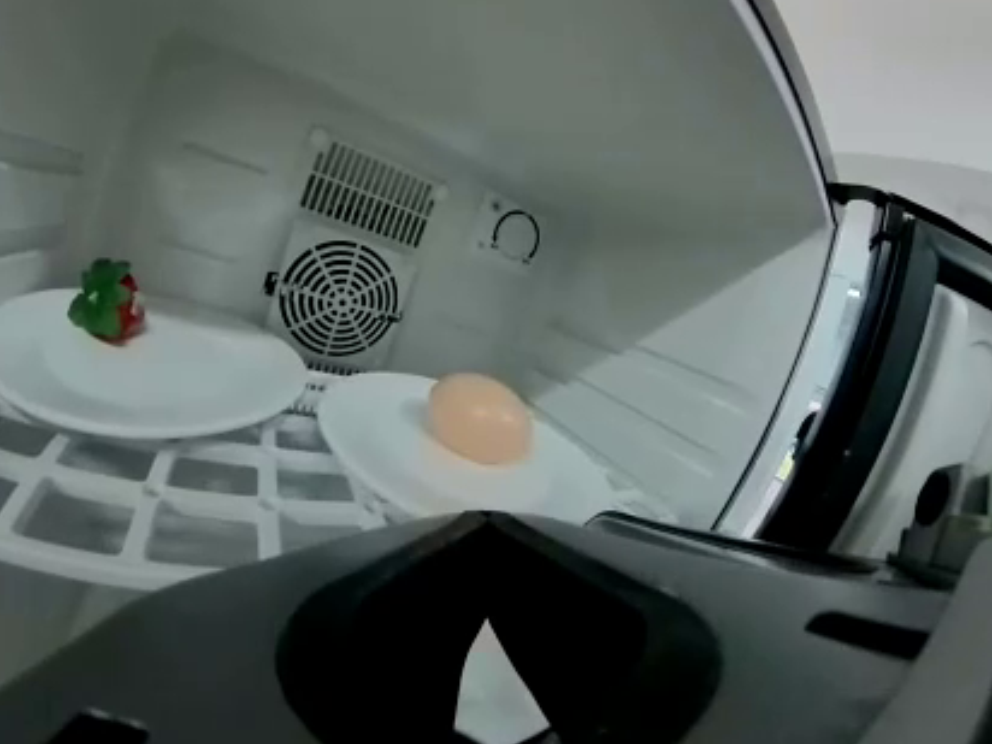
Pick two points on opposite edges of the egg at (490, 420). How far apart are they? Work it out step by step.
Actual span ≈ 5.0 cm
Edges: (427, 420), (530, 420)
Span in the image = 530 - 427 = 103 px
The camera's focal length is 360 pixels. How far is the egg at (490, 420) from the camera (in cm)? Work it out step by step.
Depth = focal length × actual span / span in the image = 360 × 5.0 / 103 = 17.5 cm
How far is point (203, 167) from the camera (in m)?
0.17
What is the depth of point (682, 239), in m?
0.22
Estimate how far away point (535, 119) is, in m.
0.17
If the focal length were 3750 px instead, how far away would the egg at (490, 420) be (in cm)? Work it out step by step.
Depth = focal length × actual span / span in the image = 3750 × 5.0 / 103 = 182.0 cm
